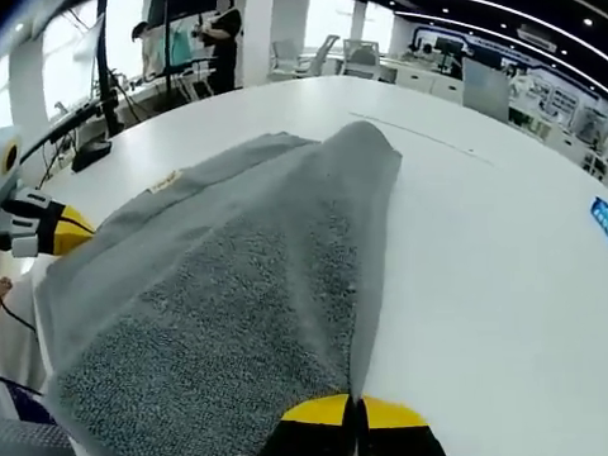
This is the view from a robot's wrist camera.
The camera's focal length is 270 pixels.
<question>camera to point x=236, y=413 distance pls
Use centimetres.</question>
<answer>~9.4 centimetres</answer>
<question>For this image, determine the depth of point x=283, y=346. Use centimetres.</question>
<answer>~11.5 centimetres</answer>
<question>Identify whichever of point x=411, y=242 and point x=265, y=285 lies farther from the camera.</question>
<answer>Point x=411, y=242</answer>
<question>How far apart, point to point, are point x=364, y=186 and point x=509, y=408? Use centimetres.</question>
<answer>~18.5 centimetres</answer>
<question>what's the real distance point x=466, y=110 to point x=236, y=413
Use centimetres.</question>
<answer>~98.6 centimetres</answer>
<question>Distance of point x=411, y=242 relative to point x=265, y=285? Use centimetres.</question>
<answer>~12.0 centimetres</answer>
